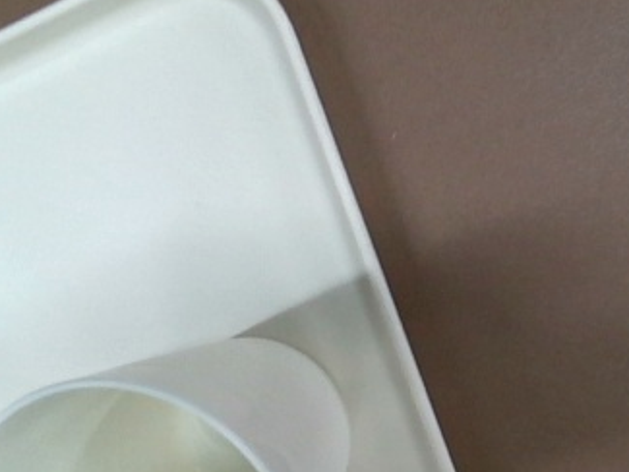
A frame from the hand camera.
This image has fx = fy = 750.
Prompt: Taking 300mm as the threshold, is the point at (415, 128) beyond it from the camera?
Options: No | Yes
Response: No

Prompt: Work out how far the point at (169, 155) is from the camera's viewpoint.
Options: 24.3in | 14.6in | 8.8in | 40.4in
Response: 8.8in

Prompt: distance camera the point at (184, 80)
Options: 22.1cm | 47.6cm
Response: 22.1cm

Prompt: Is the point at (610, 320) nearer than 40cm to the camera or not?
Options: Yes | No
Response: Yes

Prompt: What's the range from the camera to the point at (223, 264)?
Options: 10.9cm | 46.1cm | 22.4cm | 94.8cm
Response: 22.4cm

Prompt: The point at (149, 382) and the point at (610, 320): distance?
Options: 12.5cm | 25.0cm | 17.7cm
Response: 12.5cm

